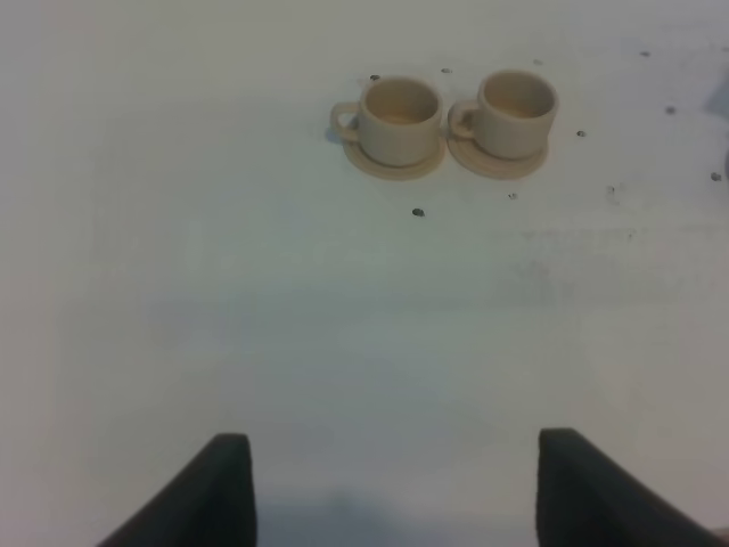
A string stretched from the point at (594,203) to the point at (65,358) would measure 34.3cm.
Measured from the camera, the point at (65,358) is 38.4cm away.
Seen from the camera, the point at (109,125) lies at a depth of 48.3cm.
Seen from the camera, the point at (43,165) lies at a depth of 45.9cm.
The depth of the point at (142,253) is 42.6cm.
